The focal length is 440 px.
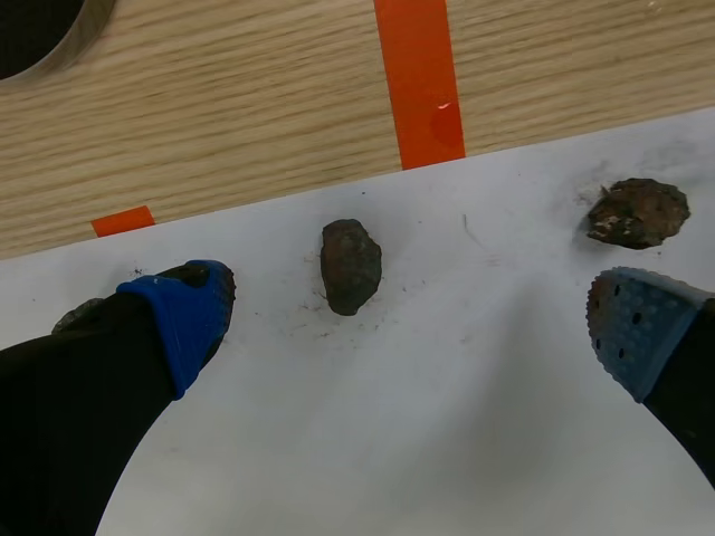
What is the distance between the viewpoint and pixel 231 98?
130mm

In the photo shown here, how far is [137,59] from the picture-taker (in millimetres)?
126

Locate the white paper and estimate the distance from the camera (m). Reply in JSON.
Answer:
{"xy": [447, 448], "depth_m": 0.176}

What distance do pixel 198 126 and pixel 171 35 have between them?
0.025m

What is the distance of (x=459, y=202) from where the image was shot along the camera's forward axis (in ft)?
0.467

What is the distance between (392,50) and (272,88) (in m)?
0.037

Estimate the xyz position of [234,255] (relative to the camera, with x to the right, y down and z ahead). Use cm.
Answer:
(-4.2, -0.7, 14.6)

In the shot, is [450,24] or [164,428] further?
[164,428]

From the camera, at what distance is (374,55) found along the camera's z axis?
0.127 meters

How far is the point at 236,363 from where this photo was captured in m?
0.160

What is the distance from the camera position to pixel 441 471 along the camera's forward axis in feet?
0.590

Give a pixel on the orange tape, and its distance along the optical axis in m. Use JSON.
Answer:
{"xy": [419, 78], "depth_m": 0.130}

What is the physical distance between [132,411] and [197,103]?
0.092 meters

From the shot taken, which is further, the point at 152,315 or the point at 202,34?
the point at 202,34

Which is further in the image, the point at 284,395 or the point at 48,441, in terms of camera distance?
the point at 284,395

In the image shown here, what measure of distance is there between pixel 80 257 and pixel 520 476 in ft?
0.612

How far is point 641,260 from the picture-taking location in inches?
5.94

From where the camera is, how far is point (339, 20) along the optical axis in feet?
0.407

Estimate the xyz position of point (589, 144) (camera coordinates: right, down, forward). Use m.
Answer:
(0.071, -0.041, 0.137)
